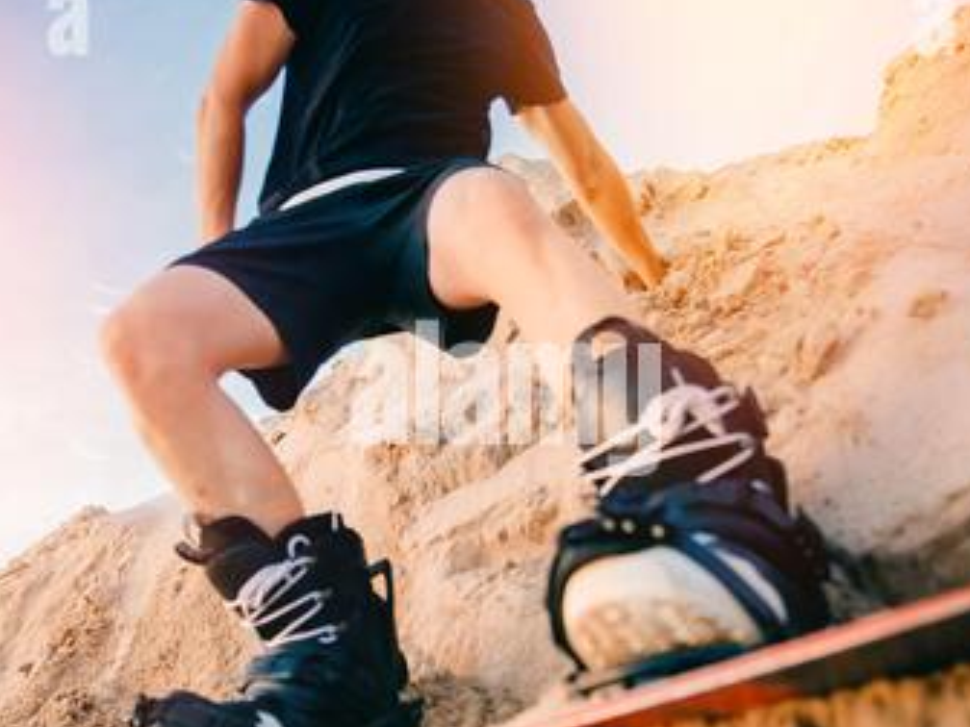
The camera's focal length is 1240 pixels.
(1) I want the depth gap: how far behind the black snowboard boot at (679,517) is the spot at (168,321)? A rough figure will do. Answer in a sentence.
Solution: I'd say 39 cm.
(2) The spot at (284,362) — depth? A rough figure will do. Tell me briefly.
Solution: Roughly 161 cm from the viewpoint.
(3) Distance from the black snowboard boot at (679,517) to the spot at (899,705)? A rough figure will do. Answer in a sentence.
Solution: It's about 24 cm.
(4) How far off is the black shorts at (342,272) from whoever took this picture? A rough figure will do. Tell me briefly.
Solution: About 160 cm from the camera.
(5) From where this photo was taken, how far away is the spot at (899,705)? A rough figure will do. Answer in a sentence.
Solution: The spot at (899,705) sits about 101 cm away.
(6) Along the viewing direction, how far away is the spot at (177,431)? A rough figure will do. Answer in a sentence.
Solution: I'd say 147 cm.
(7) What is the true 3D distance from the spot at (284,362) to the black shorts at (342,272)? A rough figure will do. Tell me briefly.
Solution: Straight line: 14 cm.
